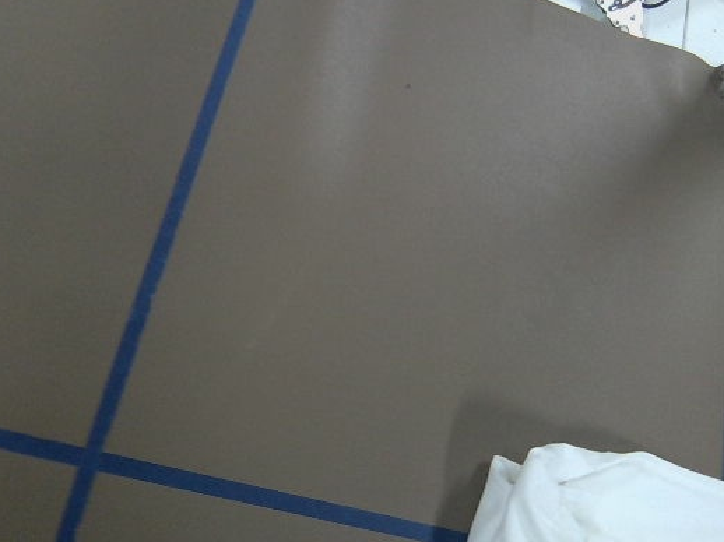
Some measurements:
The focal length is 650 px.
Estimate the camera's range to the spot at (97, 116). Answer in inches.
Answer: Approx. 15.7 in
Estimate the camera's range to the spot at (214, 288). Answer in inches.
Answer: Approx. 15.2 in
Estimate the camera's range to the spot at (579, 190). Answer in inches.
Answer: Approx. 18.2 in
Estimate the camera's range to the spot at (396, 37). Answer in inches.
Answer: Approx. 18.1 in
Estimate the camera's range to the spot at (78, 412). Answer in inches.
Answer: Approx. 13.9 in
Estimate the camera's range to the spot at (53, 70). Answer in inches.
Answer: Approx. 15.7 in
